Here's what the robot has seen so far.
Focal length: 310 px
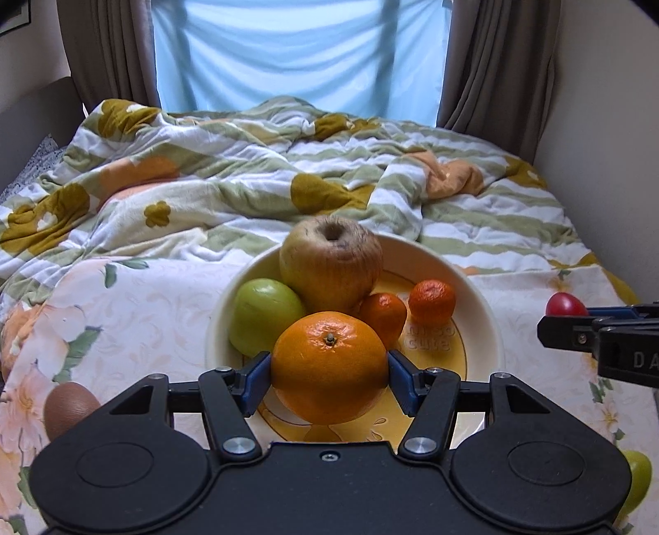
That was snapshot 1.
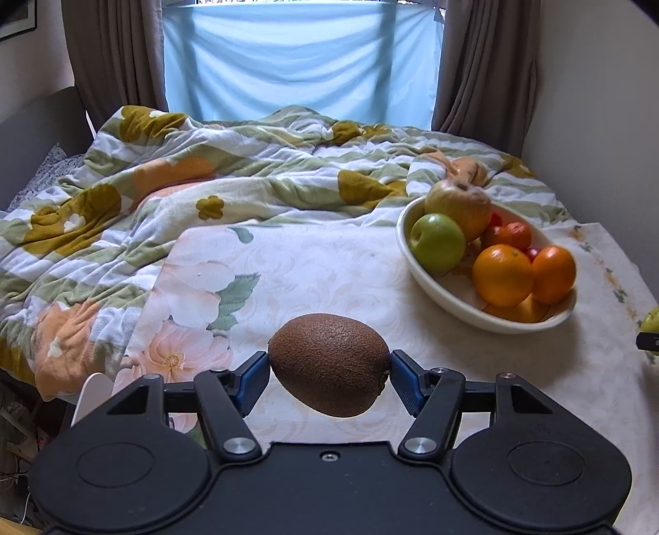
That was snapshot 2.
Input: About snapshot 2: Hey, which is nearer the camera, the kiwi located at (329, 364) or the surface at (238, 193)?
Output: kiwi located at (329, 364)
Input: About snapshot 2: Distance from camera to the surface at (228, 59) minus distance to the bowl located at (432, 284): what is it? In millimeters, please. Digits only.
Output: 837
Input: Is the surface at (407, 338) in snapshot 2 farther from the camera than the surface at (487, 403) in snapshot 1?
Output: yes
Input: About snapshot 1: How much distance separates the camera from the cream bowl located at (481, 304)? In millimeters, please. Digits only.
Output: 208
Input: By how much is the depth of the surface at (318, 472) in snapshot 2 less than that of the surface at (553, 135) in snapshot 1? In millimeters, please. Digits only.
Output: 777
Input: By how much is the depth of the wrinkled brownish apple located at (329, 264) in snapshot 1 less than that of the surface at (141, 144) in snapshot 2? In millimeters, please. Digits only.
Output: 563
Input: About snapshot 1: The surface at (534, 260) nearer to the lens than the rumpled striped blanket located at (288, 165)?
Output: yes
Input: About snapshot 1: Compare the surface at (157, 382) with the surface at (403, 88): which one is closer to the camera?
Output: surface at (157, 382)
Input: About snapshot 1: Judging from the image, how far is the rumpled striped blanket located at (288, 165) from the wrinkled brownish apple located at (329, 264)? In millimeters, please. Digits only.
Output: 543
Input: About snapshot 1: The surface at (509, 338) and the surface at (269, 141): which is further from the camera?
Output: surface at (269, 141)
